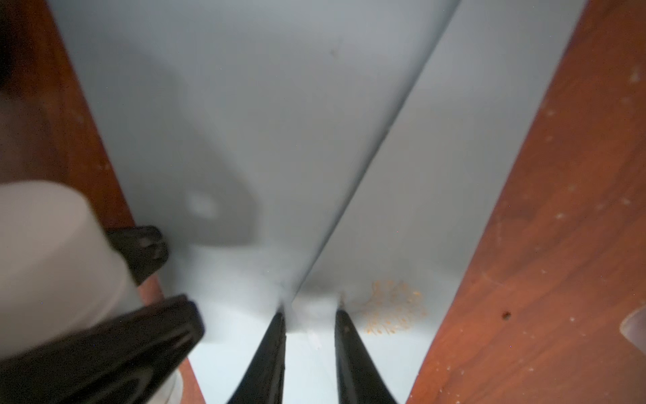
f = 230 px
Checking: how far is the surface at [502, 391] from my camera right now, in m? 0.120m
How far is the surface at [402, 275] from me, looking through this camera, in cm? 8.1cm
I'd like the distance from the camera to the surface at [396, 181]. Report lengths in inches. 2.6in
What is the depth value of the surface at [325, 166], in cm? 6.4cm
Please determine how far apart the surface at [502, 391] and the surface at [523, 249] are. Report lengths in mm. 95mm
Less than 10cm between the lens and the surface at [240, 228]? yes
